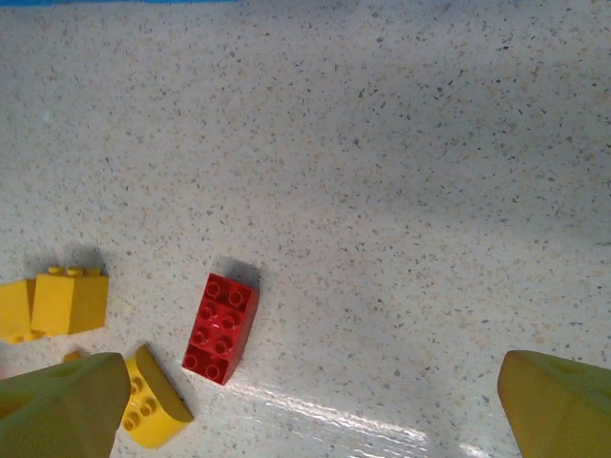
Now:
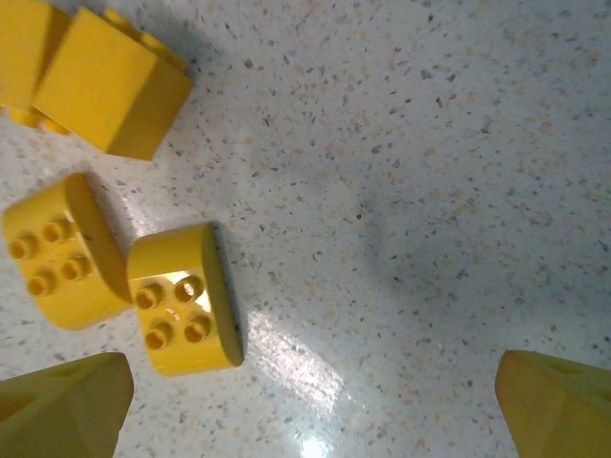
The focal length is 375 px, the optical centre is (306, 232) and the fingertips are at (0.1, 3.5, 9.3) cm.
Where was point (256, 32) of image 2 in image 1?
[126, 236]
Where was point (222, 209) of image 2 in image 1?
[147, 333]
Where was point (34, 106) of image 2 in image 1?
[32, 328]
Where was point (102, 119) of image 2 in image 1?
[62, 319]
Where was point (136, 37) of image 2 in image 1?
[64, 274]
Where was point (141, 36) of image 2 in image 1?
[67, 272]
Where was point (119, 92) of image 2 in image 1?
[63, 303]
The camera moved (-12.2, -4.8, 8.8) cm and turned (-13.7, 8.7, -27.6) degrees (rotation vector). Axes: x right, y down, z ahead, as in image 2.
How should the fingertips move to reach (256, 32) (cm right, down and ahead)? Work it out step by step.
In image 1: (126, 236)
Lens distortion: small
Without the rotation = (126, 236) rotated by (13.7, -8.7, 27.6) degrees = (84, 31)
Parallax in x = 84 - 256 = -172 px
Pixels from centre = 84 - 306 = -222 px
Depth = (focal length * move right - pixels from centre * move ahead) / parallax = (375 * (-12.2) - (-222) * 8.8) / (-172) = (-4575 - (-1953.6)) / (-172) = -2621.4 / (-172) = 15.2 cm
Right of the camera = (x - centre x) * depth / focal length = (256 - 306) * 15.2 / 375 = -2.0 cm
Down from the camera = (y - centre y) * depth / focal length = (32 - 232) * 15.2 / 375 = -8.1 cm
Offset = (right, down, depth) - fingertips = (-2.0, -8.1, 15.2) - (0.1, 3.5, 9.3) = (-2.1, -11.6, 5.9) cm
Would closing now pinch that exact spot? no
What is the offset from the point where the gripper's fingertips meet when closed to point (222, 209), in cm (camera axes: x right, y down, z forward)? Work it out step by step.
In image 1: (147, 333)
Lens distortion: small
Without the rotation = (147, 333) rotated by (13.7, -8.7, 27.6) degrees = (69, 144)
Parallax in x = 69 - 222 = -153 px
Pixels from centre = 69 - 306 = -237 px
Depth = (focal length * move right - pixels from centre * move ahead) / parallax = (375 * (-12.2) - (-237) * 8.8) / (-153) = (-4575 - (-2085.6)) / (-153) = -2489.4 / (-153) = 16.3 cm
Right of the camera = (x - centre x) * depth / focal length = (222 - 306) * 16.3 / 375 = -3.7 cm
Down from the camera = (y - centre y) * depth / focal length = (209 - 232) * 16.3 / 375 = -1.0 cm
Offset = (right, down, depth) - fingertips = (-3.7, -1.0, 16.3) - (0.1, 3.5, 9.3) = (-3.8, -4.5, 7.0) cm
Would closing now pinch that exact spot? no
